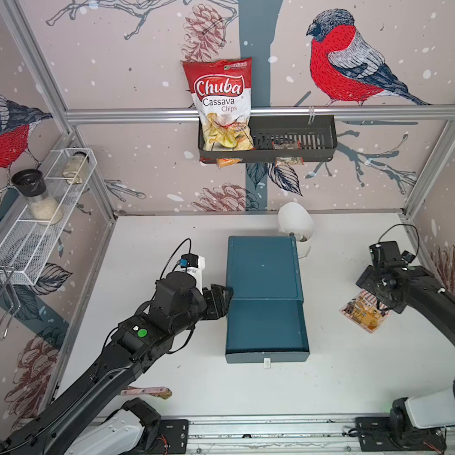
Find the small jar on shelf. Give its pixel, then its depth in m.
(74, 172), 0.843 m
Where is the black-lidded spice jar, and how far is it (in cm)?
(42, 209), 74.1 cm
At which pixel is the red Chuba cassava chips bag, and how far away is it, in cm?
(221, 90), 82.4 cm
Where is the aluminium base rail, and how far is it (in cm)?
(317, 431), 75.7 cm
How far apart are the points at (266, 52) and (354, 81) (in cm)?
27.5
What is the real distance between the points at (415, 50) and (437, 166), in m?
0.409
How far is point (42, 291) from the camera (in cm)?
87.4
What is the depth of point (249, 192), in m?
1.223
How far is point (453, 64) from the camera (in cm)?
86.6
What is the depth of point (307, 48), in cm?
84.5
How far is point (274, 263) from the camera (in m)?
0.803
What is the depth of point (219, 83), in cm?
82.1
